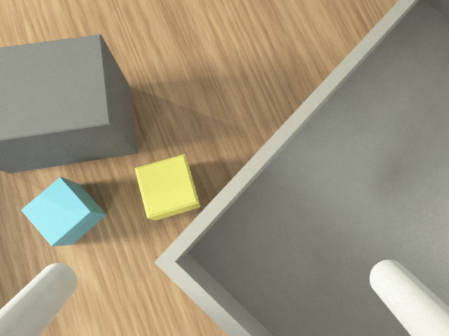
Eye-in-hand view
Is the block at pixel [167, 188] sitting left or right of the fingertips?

Looks like left.

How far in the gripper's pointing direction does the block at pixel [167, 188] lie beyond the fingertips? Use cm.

That'd be 2.9 cm.

